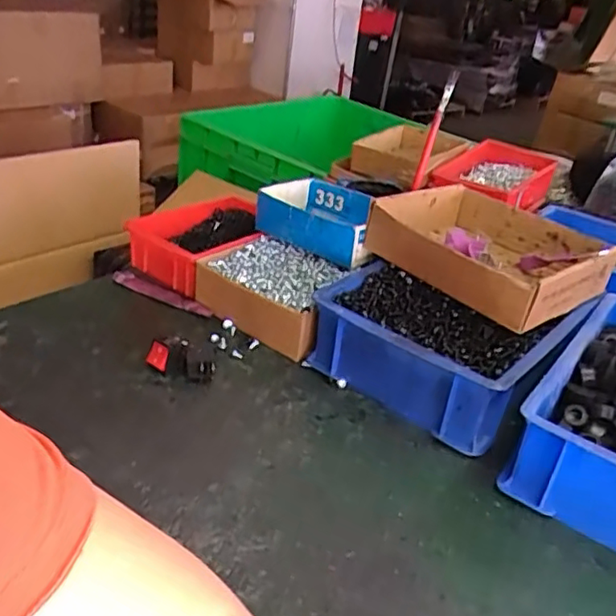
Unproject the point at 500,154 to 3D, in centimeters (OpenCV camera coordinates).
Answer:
(31.9, -25.4, 104.4)

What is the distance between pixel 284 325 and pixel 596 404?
301mm

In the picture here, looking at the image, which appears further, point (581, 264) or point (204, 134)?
point (204, 134)

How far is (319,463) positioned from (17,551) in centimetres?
34.7

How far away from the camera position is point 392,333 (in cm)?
55.7

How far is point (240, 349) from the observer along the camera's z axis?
649 mm

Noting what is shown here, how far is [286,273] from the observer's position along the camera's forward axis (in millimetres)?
719

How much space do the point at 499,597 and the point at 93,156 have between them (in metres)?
0.973

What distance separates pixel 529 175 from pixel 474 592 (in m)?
0.733

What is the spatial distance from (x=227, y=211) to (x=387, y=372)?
405 millimetres

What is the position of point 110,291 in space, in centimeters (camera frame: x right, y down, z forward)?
(-23.0, -1.9, 73.5)

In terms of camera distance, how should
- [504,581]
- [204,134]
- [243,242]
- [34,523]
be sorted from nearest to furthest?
[34,523] < [504,581] < [243,242] < [204,134]

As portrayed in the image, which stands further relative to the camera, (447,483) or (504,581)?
(447,483)

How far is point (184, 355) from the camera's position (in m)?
0.606

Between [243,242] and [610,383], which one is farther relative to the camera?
[243,242]

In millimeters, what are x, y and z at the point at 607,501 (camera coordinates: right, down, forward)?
(222, 143, 466)

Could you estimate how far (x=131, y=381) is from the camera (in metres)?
0.593

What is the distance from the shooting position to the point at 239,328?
687 millimetres

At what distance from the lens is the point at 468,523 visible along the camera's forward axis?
1.606 ft

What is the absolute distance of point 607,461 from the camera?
1.487 ft

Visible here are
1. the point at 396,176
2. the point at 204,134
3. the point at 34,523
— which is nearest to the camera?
the point at 34,523

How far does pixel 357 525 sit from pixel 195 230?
485 mm

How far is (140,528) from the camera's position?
0.812ft
